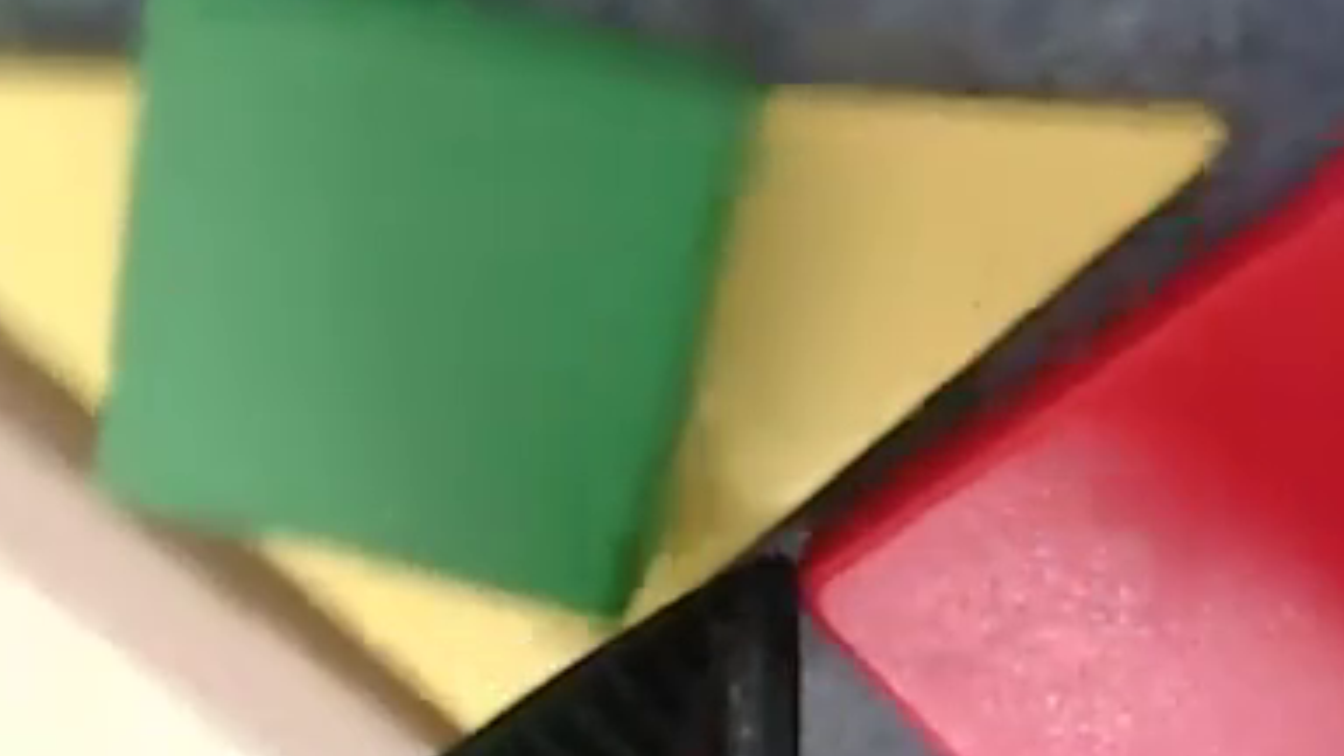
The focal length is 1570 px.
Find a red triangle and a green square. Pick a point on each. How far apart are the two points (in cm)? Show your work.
Red triangle: at (1184, 593), depth ≈ 11.1 cm
Green square: at (428, 208), depth ≈ 9.5 cm
Gap across the image ≈ 5.4 cm
Depth gap = 11.1 − 9.5 = 1.6 cm
Straight-line distance = √(gap across the image² + depth gap²) = √(5.4² + 1.6²) = 5.6 cm
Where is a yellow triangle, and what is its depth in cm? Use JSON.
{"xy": [904, 222], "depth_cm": 10.6}
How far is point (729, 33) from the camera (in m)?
0.108
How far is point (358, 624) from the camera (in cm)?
11.9
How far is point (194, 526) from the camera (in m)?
0.116
